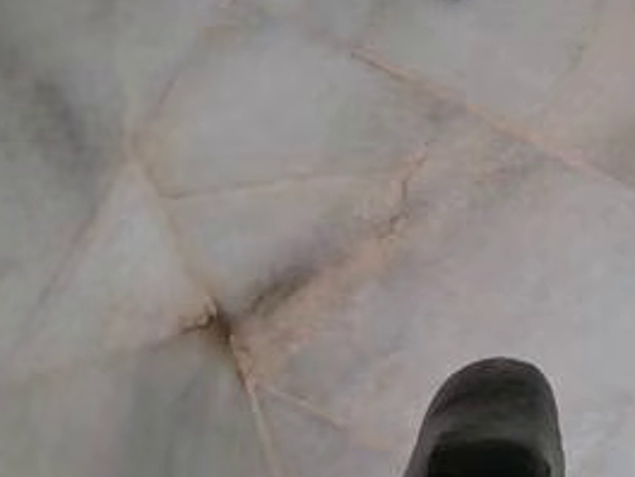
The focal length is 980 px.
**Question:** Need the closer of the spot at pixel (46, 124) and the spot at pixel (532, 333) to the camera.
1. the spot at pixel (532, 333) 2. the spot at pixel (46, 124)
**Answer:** 1

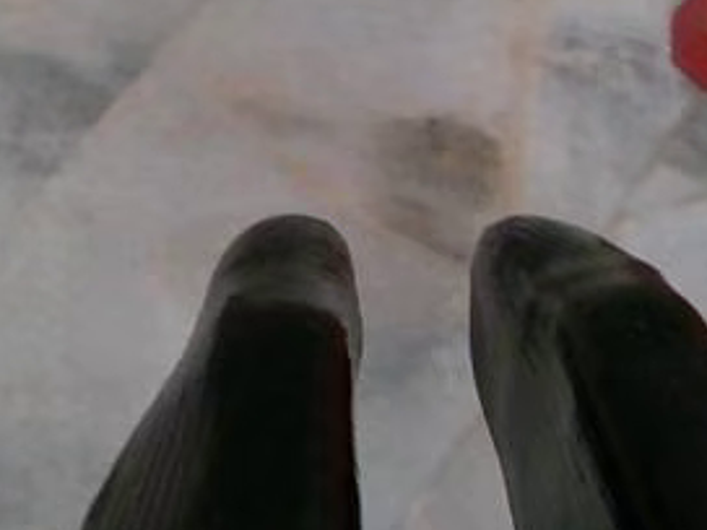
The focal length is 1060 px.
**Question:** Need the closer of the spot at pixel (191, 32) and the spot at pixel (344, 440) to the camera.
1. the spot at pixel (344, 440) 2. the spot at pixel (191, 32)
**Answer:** 1

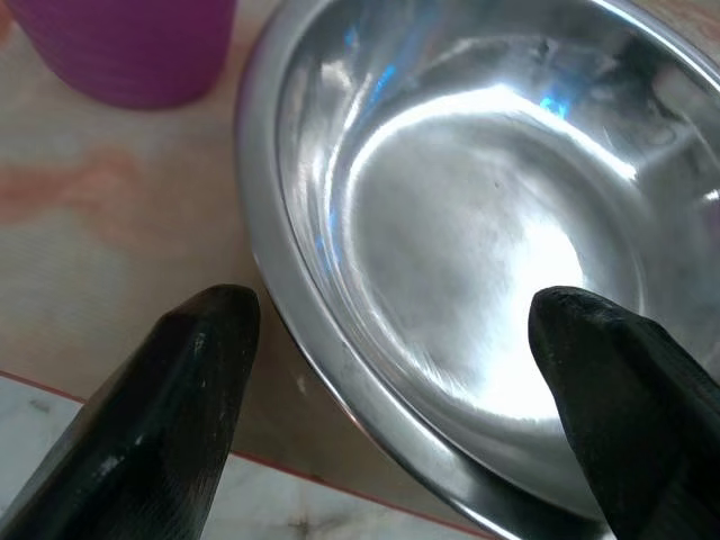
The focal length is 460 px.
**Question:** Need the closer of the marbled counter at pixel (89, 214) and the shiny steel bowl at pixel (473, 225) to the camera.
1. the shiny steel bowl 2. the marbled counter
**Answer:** 2

